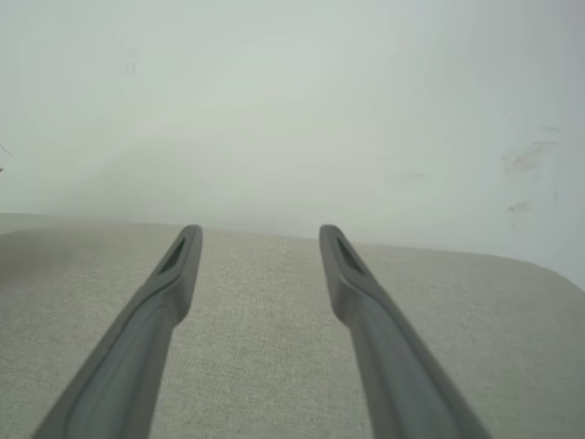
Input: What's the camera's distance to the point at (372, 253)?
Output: It's about 0.458 metres away.
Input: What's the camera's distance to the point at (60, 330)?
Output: It's about 0.274 metres away.
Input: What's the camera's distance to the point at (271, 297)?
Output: It's about 0.342 metres away.
